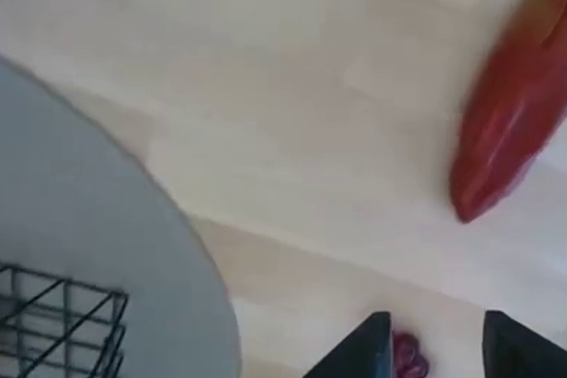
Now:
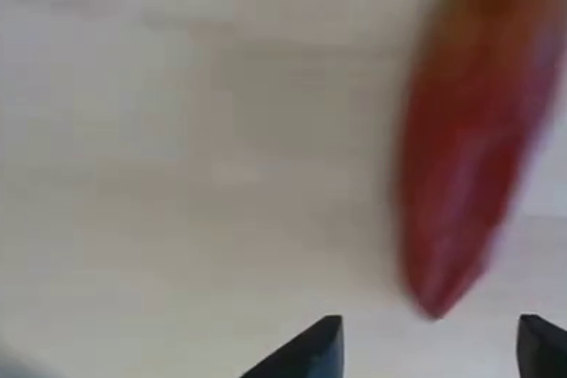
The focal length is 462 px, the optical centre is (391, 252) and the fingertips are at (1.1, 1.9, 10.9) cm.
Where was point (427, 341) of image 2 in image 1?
[450, 242]
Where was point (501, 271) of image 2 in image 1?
[518, 201]
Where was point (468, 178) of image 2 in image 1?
[516, 122]
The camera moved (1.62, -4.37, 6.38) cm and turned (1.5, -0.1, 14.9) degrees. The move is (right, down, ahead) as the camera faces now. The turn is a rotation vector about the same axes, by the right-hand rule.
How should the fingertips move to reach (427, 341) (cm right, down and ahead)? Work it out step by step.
In image 1: (450, 242)
Lens distortion: small
With the camera's turn undone = (450, 242) rotated by (-1.5, 0.1, -14.9) degrees = (448, 239)
Shift in y = 239 − 341 = -102 px
Pixels from centre = 239 − 252 = -13 px
Depth = (focal length × move down − pixels from centre × move ahead) ÷ shift = (462 × (-4.37) − (-13) × 6.38) ÷ (-102) = (-2018.94 − (-82.94)) ÷ (-102) = -1936 ÷ (-102) = 19.0 cm
Right of the camera = (x − centre x) × depth ÷ focal length = (427 − 391) × 19.0 ÷ 462 = 1.5 cm
Down from the camera = (y − centre y) × depth ÷ focal length = (341 − 252) × 19.0 ÷ 462 = 3.7 cm
Offset = (right, down, depth) − fingertips = (1.5, 3.7, 19.0) − (1.1, 1.9, 10.9) = (0.4, 1.8, 8.1) cm
Between the fingers? no
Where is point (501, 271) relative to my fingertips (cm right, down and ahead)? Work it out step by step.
In image 1: (518, 201)
Lens distortion: small
With the camera's turn undone = (518, 201) rotated by (-1.5, 0.1, -14.9) degrees = (503, 182)
Shift in y = 182 − 271 = -89 px
Pixels from centre = 182 − 252 = -70 px
Depth = (focal length × move down − pixels from centre × move ahead) ÷ shift = (462 × (-4.37) − (-70) × 6.38) ÷ (-89) = (-2018.94 − (-446.6)) ÷ (-89) = -1572.34 ÷ (-89) = 17.7 cm
Right of the camera = (x − centre x) × depth ÷ focal length = (501 − 391) × 17.7 ÷ 462 = 4.2 cm
Down from the camera = (y − centre y) × depth ÷ focal length = (271 − 252) × 17.7 ÷ 462 = 0.7 cm
Offset = (right, down, depth) − fingertips = (4.2, 0.7, 17.7) − (1.1, 1.9, 10.9) = (3.1, -1.2, 6.8) cm
Between the fingers? no
